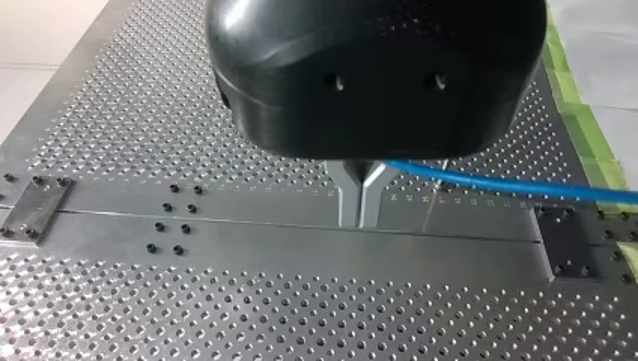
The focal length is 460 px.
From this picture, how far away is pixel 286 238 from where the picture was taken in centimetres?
53.2

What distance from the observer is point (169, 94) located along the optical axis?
2.303ft

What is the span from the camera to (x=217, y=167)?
23.78 inches

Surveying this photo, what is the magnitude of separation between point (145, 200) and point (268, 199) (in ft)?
0.495

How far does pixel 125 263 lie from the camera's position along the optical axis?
0.506m

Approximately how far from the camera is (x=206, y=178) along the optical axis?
59.1 centimetres

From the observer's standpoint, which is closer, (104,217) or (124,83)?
(104,217)

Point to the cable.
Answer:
(488, 182)

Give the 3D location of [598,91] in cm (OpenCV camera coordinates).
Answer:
(43.4, -16.4, 72.7)

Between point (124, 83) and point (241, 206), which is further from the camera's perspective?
point (124, 83)

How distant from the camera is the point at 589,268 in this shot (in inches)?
20.00

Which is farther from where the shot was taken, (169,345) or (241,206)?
(241,206)

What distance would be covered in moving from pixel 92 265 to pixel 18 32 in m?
0.564

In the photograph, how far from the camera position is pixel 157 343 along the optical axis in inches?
17.66

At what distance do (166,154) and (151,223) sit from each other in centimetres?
11.7

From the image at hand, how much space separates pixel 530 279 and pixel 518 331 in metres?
0.068

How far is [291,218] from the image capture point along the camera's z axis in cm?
55.1

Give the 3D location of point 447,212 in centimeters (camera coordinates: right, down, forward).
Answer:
(15.1, 2.2, 56.1)
